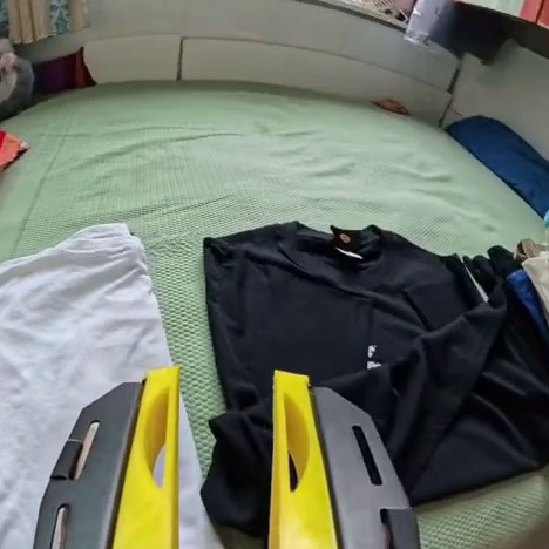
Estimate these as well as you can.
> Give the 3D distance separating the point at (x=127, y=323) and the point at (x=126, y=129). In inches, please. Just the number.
29.6
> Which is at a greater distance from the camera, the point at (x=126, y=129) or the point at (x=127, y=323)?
point at (x=126, y=129)
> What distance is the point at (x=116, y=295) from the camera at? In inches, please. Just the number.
13.8
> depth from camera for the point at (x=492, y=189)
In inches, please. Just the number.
43.9
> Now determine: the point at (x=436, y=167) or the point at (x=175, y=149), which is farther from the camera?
point at (x=436, y=167)
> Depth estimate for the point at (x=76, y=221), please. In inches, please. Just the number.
20.9
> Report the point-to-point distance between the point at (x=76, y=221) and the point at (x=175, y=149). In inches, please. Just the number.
13.1
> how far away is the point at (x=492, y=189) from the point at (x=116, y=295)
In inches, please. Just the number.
51.2
